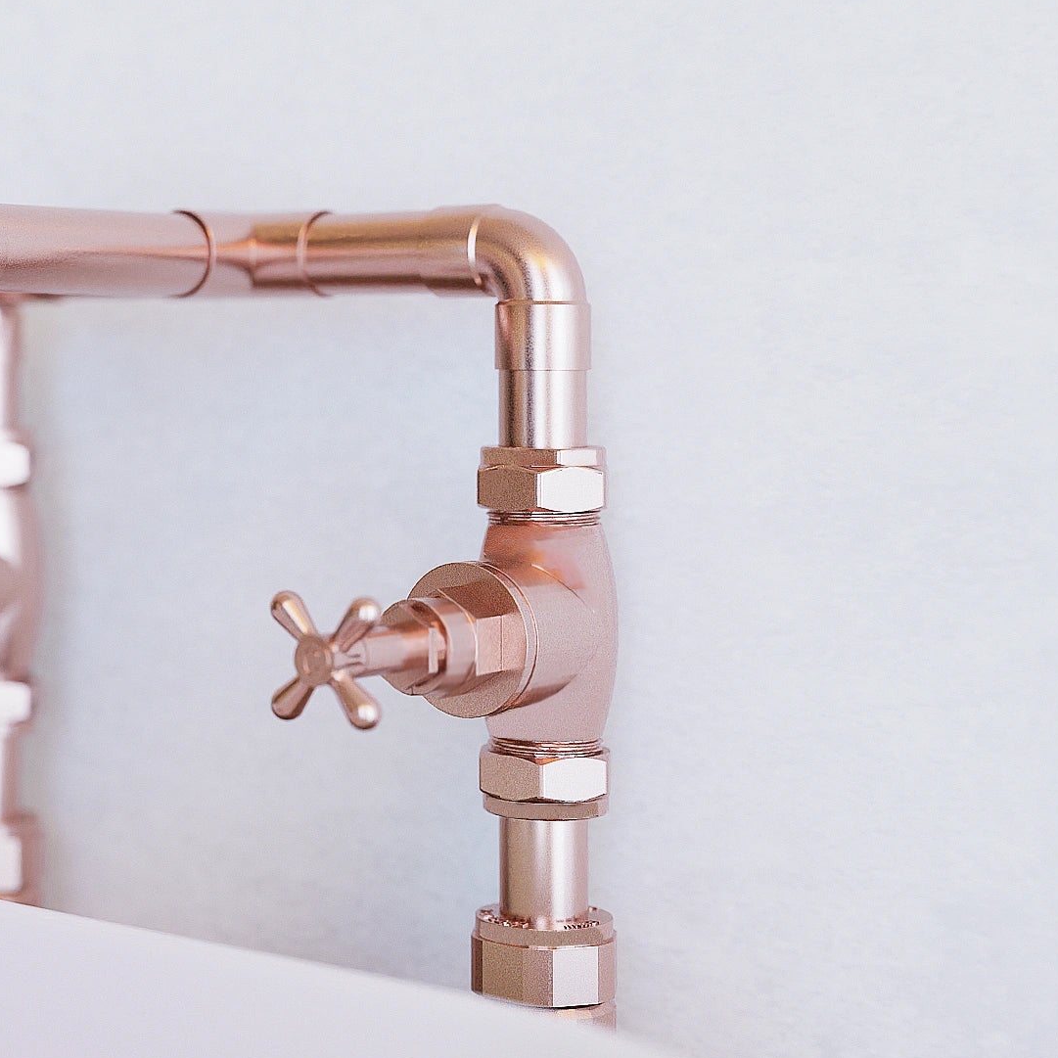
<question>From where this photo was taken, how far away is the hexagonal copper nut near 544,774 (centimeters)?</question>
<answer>Close to 75.3 cm.</answer>
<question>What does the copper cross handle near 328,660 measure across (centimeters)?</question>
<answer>Close to 3.4 cm.</answer>
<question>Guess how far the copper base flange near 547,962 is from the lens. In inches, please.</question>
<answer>The depth is 29.5 in.</answer>
